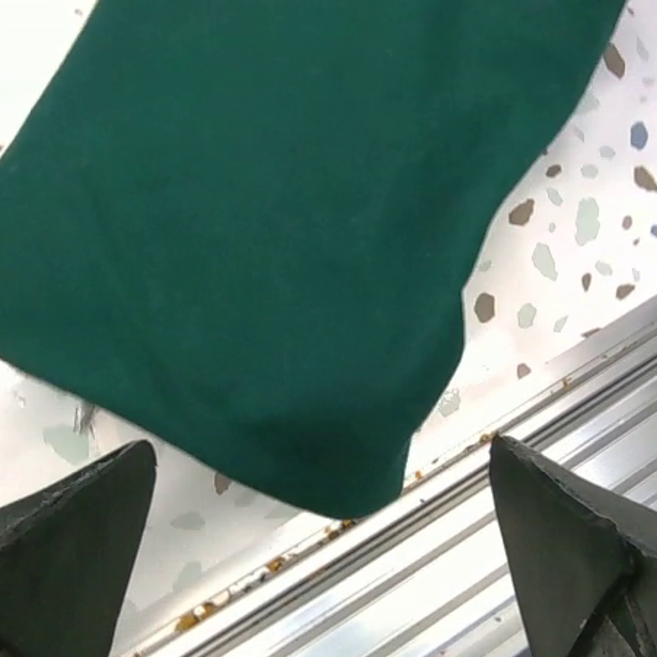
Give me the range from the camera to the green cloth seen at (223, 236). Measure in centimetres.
about 22.1 centimetres
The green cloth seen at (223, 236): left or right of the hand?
left
